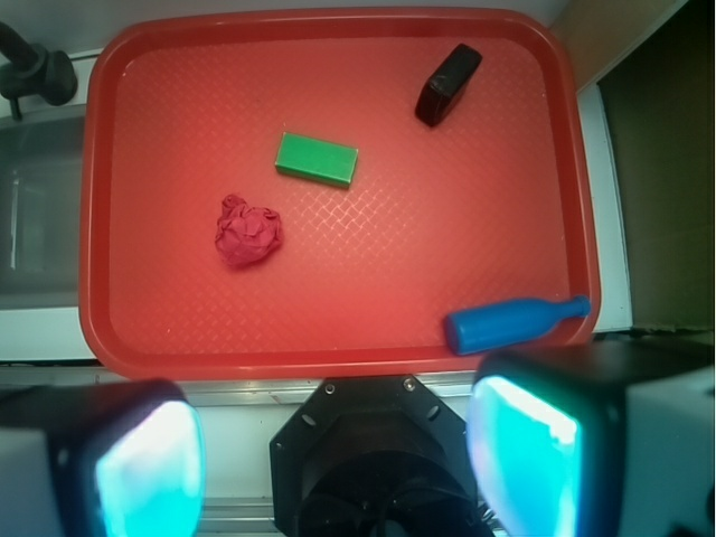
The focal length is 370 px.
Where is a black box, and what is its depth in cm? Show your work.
Pixel: (448, 84)
Edges: (431, 75), (460, 93)
Size in the image = √((460 - 431)² + (93 - 75)²) = 34 px
Actual size ≈ 2.5 cm
Depth = focal length × actual size / size in the image = 370 × 2.5 / 34 = 27.2 cm
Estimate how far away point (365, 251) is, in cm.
29.6
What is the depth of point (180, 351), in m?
0.286
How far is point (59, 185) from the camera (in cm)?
29.8
